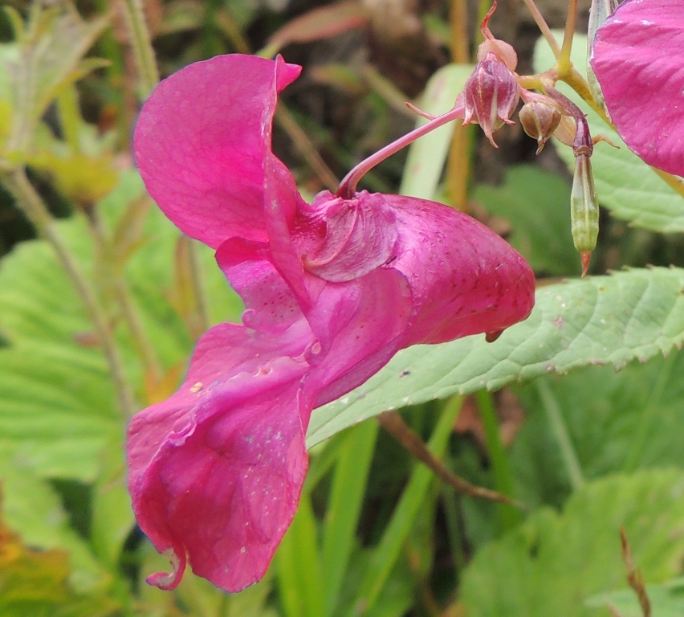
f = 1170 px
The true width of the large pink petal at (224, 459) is 1.2 centimetres.
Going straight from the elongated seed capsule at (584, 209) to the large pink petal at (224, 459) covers 3.1 centimetres.
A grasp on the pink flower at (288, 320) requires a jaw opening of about 2.8 centimetres.
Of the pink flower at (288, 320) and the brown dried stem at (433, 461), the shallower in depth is the pink flower.
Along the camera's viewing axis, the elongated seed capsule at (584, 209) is 8.2 centimetres out.
